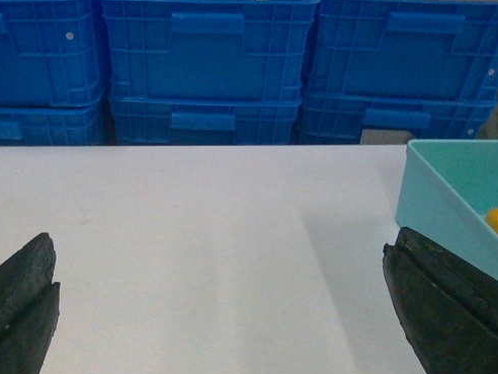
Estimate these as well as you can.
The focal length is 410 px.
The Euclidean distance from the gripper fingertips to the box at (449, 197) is 13.5 in.
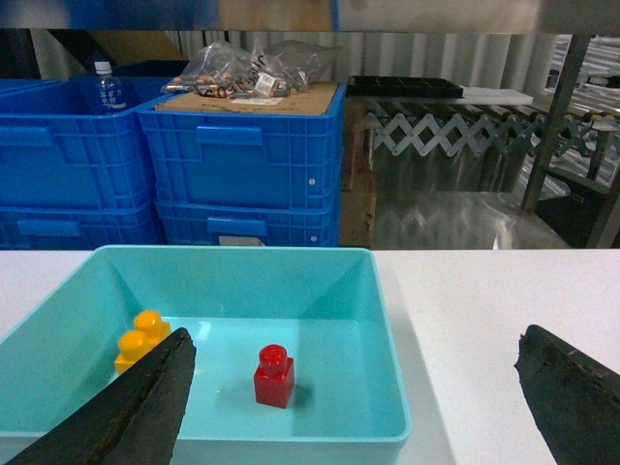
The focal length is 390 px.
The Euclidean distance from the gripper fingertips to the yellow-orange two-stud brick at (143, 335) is 13.0 in.
